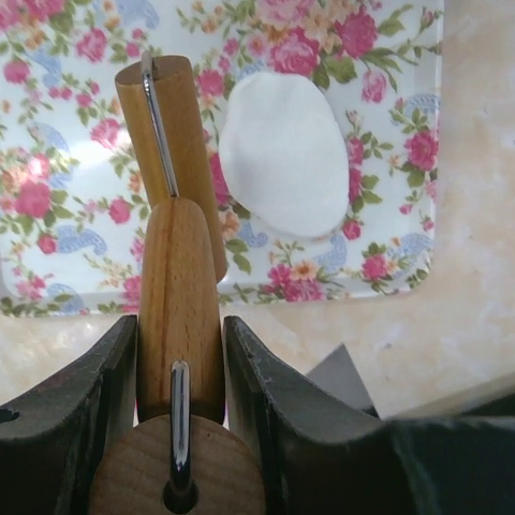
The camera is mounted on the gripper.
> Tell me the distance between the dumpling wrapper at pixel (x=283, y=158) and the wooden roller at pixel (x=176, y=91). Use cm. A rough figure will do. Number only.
14
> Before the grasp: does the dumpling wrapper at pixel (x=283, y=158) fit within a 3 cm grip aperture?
no
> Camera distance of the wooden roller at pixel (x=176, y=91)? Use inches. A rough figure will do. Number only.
6
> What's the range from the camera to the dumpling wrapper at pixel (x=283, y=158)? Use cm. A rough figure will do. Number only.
28
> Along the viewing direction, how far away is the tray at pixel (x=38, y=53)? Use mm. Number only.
286
